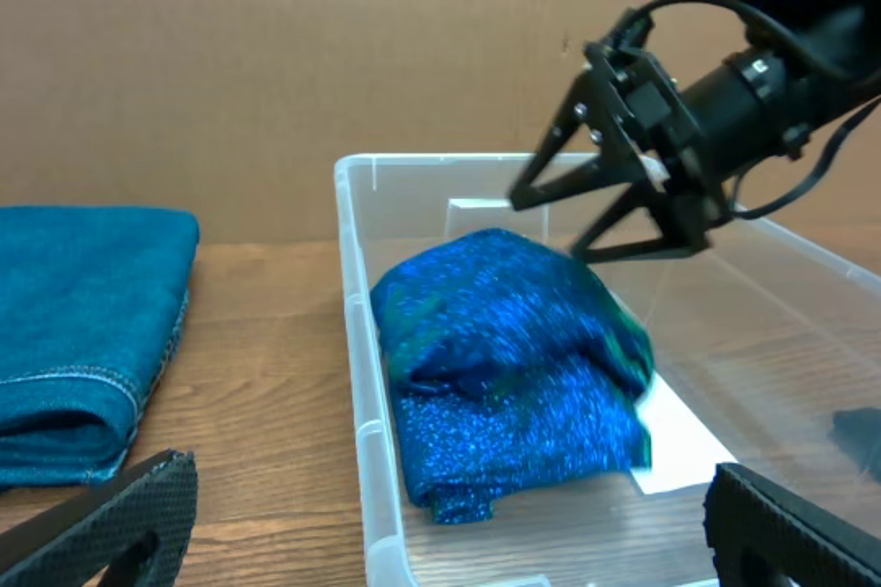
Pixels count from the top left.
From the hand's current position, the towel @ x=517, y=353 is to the right.
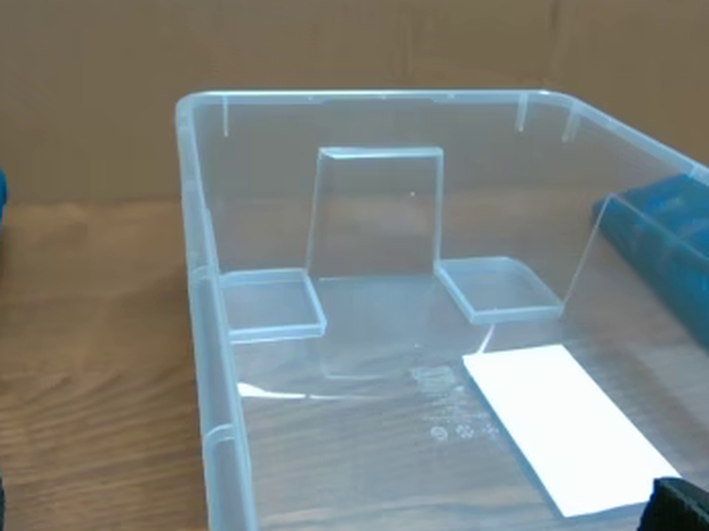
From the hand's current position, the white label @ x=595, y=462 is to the right.
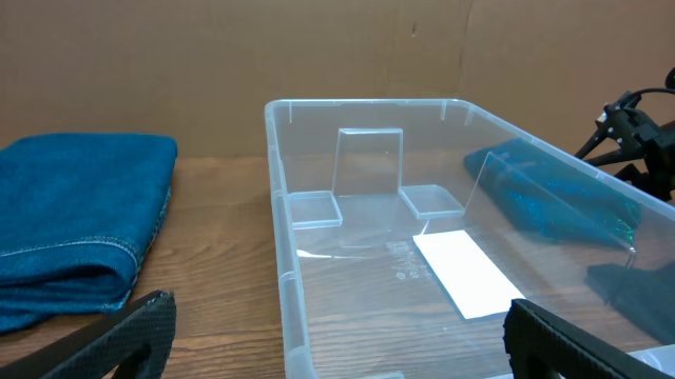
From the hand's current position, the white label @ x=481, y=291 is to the right.
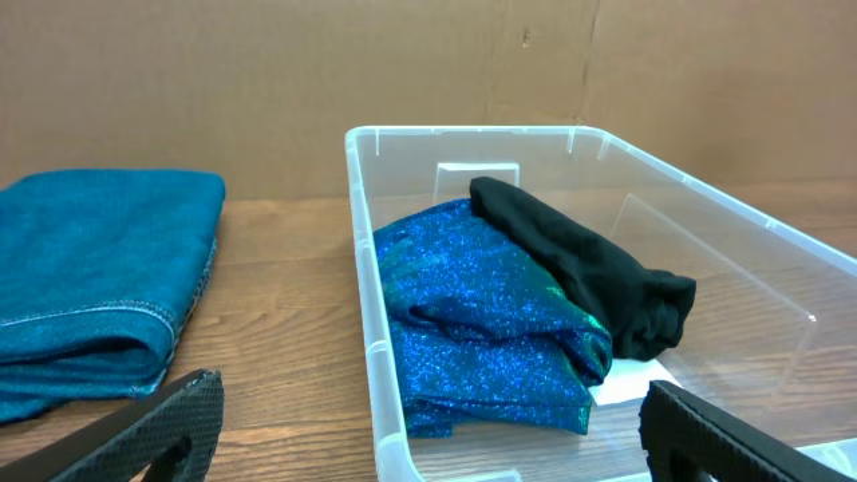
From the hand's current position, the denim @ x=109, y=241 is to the left.
